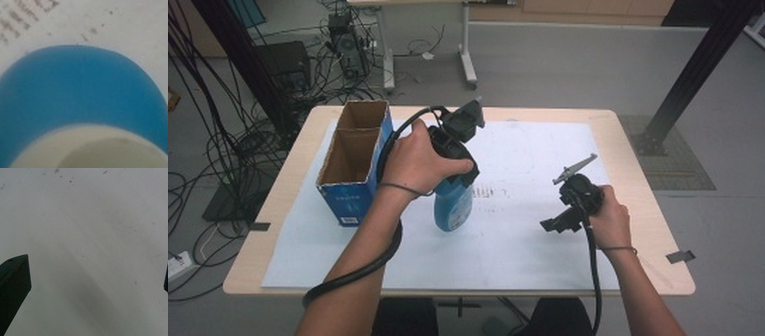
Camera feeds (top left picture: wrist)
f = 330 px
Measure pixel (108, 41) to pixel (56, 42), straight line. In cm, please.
They're about 5cm apart.

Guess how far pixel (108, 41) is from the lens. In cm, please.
Pixel (108, 41) sits about 30cm away.

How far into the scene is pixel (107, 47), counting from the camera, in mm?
The camera is 302mm from pixel (107, 47).

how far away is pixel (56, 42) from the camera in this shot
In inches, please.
I'd estimate 12in.

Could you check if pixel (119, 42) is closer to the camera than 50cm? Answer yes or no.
yes

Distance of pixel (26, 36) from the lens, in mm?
It's roughly 293mm from the lens.

